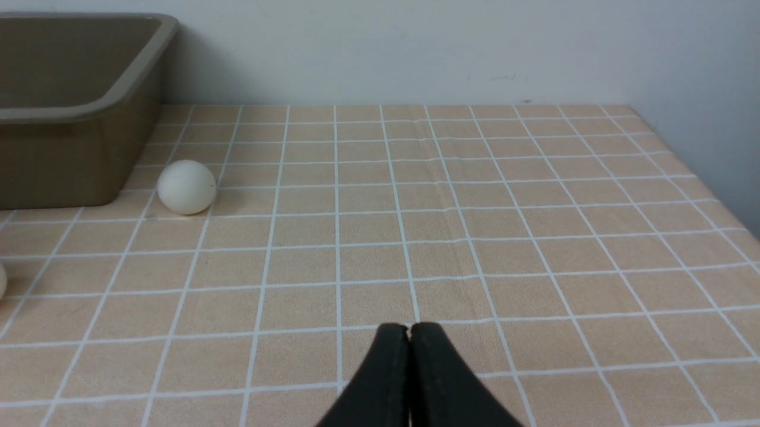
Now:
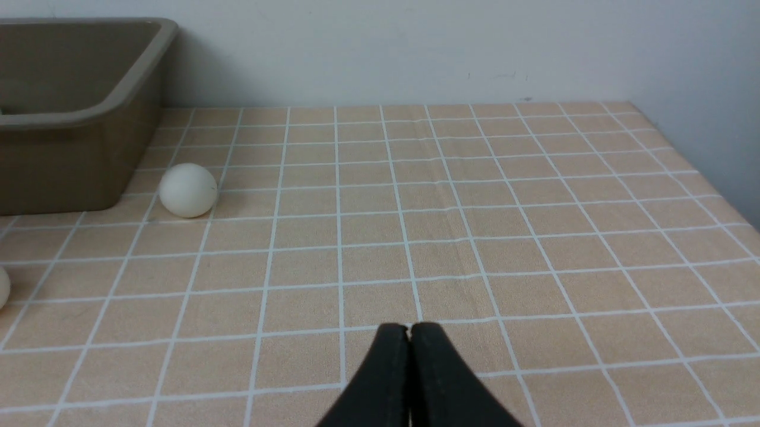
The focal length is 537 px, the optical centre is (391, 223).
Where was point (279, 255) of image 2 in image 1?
[277, 253]
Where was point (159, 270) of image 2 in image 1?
[156, 267]
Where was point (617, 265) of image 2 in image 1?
[614, 268]
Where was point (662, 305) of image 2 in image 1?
[658, 308]
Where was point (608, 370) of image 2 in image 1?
[604, 372]
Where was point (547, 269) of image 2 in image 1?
[545, 271]
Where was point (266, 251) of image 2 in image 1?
[264, 249]
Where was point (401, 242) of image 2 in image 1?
[399, 242]
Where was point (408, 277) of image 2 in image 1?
[406, 277]
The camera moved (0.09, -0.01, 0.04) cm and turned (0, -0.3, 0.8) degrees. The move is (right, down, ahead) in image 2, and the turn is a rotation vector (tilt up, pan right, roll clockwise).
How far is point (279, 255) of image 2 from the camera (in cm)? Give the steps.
In image 1: (277, 253)
Lens distortion: small
Without the rotation = (277, 253) rotated by (0, 0.3, -0.8) degrees = (280, 255)
Shift in x = 280 - 279 = 1 px, too small to triangulate
Estimated depth ≈ 37.8 cm
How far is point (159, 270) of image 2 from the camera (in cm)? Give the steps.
In image 1: (156, 267)
Lens distortion: small
Without the rotation = (156, 267) rotated by (0, 0.3, -0.8) degrees = (160, 270)
Shift in x = 160 - 159 = 1 px, too small to triangulate
Estimated depth ≈ 36.6 cm
